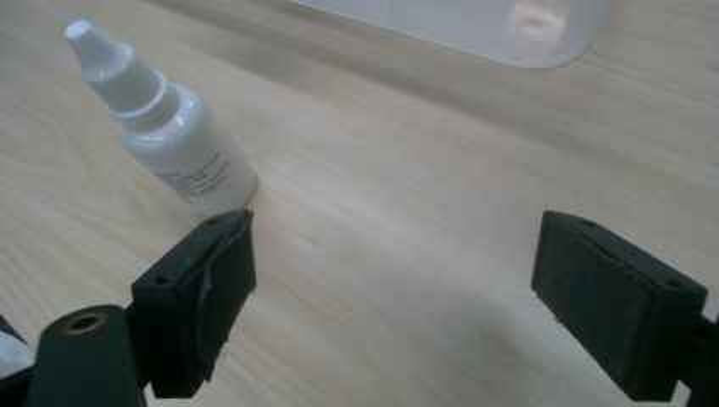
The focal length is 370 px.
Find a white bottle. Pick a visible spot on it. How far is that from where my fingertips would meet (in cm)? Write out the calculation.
Where the fingertips would meet: at (388, 224), depth ~ 11.2 cm
White bottle: at (175, 138), depth ~ 11.6 cm
Ahead = object depth - fingertip depth = 11.6 - 11.2 = 0.4 cm
Right of the fingertips ~ -6.7 cm
Down from the fingertips ~ -2.7 cm
Straight-line distance = sqrt(ahead**2 + right**2 + down**2) = sqrt(0.4**2 + (-6.7)**2 + (-2.7)**2) = 7.2 cm
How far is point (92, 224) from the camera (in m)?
0.17
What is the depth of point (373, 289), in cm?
13.3
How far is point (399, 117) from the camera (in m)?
0.17
